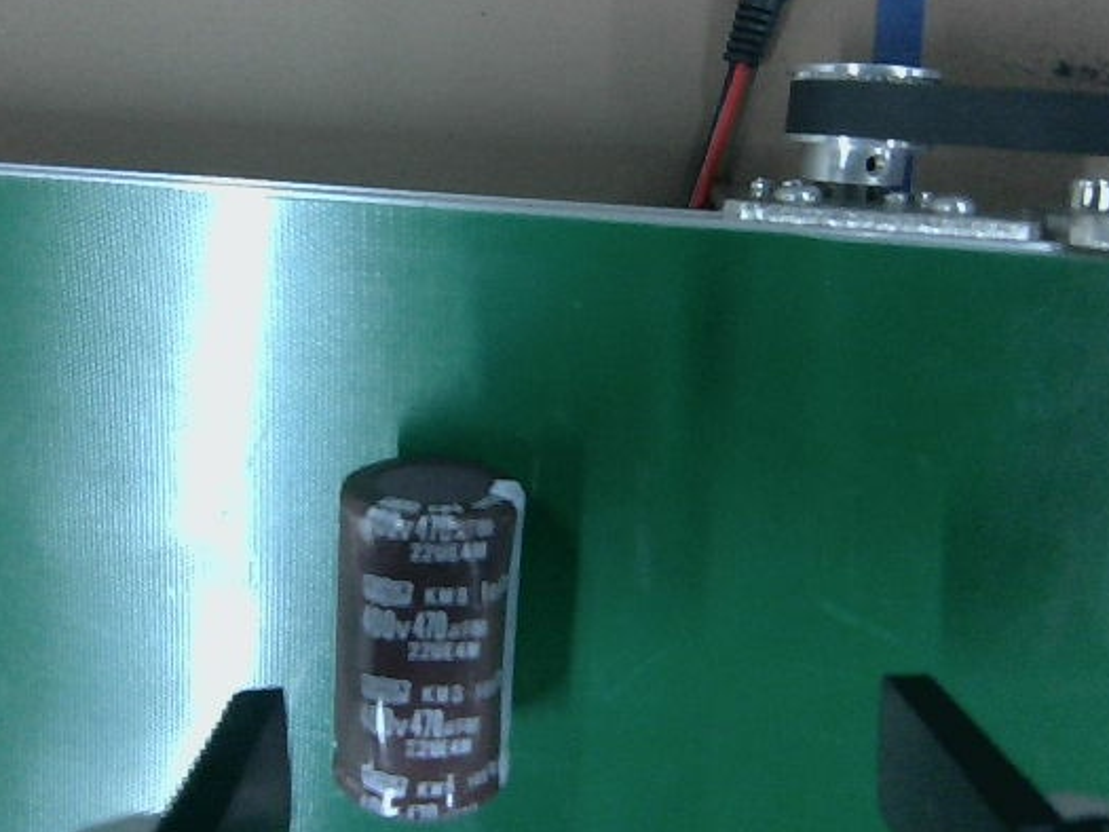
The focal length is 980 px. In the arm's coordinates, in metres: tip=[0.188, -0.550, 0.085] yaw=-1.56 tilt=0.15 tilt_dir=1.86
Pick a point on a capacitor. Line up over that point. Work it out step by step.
Capacitor: at (429, 634)
Where the gripper would land: (585, 652)
Offset right in the picture ~ -0.023 m
Offset up in the picture ~ 0.014 m
Picture right, in the arm's axes = (cos(yaw), sin(yaw)) = (cos(-1.56), sin(-1.56)) = (0.011, -1.000)
Picture up, in the arm's axes = (-sin(yaw), cos(yaw)) = (1.000, 0.011)
Move = offset right * picture right + offset up * picture up = -0.023 * (0.011, -1.000) + 0.014 * (1.000, 0.011) = (0.014, 0.023) m
Target = tip + move = (0.188, -0.550) + (0.014, 0.023) = (0.202, -0.527) m
Distance to move = sqrt(0.014**2 + 0.023**2) = 0.027 m
Lined up before moving (within 0.02 m)? 0.027 >= 0.02, so no
